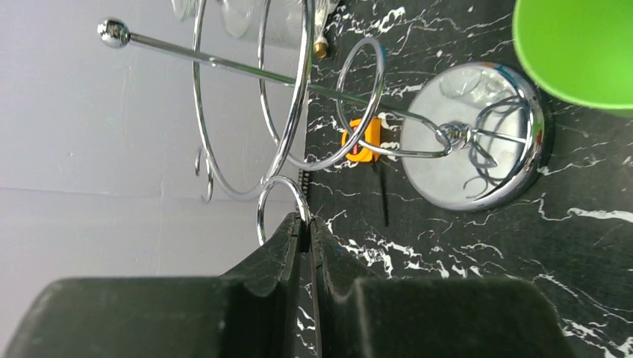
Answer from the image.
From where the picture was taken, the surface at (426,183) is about 13 inches away.
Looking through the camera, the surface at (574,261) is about 10 inches away.
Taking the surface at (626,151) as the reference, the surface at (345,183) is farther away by 10 inches.
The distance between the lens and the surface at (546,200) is 10 inches.
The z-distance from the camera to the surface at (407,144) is 14 inches.
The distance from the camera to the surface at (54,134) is 15 inches.
